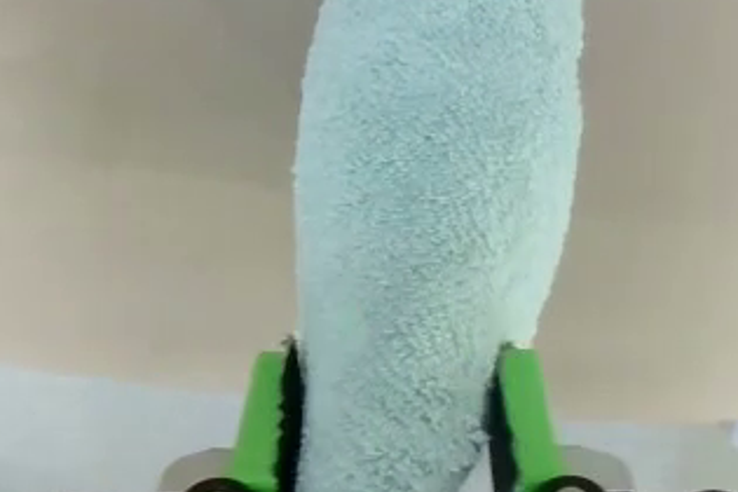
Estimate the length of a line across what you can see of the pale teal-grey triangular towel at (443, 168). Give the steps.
Real size ≈ 4.9 cm
Edges: (295, 156), (575, 179)
Apparent size = √((575 - 295)² + (179 - 156)²) = 281 px
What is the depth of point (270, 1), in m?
0.286
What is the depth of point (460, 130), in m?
0.136
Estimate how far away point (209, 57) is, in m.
0.293
